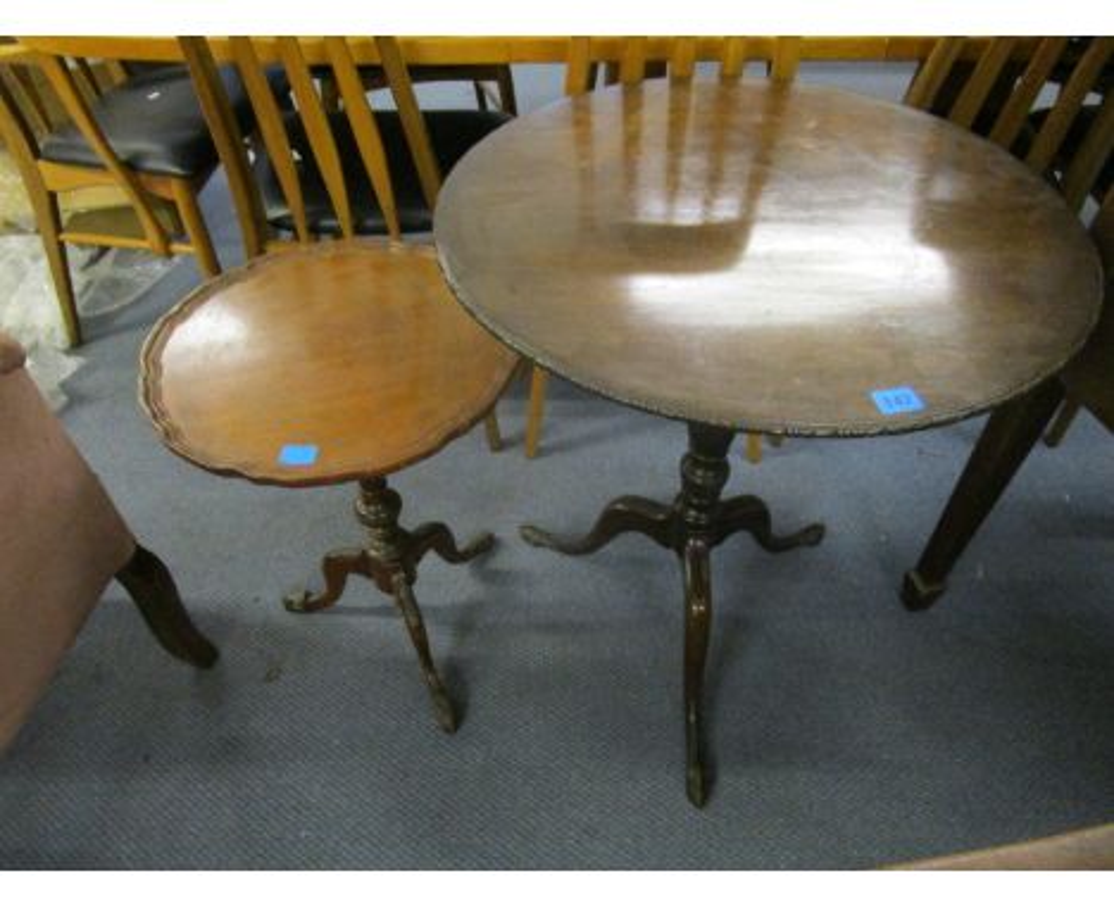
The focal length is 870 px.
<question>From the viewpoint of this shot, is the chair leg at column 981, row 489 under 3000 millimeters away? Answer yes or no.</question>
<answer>Yes.</answer>
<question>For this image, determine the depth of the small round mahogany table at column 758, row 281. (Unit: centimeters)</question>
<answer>84.5 centimeters.</answer>
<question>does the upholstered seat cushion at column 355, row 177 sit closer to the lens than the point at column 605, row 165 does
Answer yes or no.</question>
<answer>No.</answer>
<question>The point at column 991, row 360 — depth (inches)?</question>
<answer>30.3 inches.</answer>
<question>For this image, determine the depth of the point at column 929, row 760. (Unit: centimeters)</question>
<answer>119.5 centimeters.</answer>
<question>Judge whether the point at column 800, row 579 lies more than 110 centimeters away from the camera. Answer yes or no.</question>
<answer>Yes.</answer>
